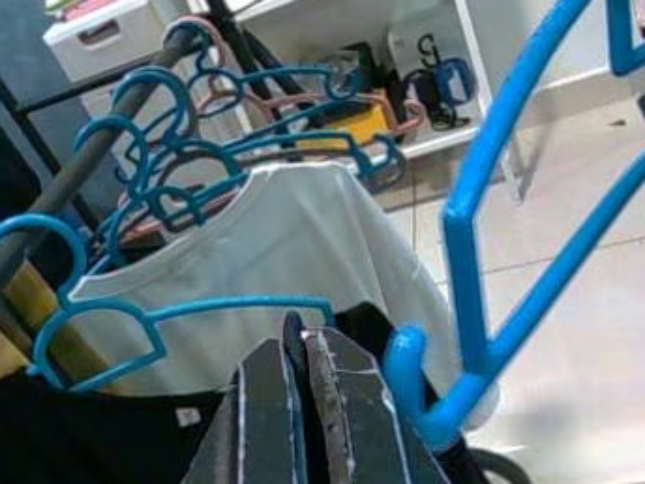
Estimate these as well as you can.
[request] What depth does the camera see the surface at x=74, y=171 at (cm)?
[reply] 48.7 centimetres
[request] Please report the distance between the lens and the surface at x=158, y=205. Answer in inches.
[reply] 22.4 inches
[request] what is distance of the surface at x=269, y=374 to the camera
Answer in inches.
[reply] 3.5 inches
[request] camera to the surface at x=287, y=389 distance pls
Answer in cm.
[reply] 8.6 centimetres
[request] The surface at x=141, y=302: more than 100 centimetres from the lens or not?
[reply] no
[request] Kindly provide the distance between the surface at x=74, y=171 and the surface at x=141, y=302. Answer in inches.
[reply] 3.9 inches
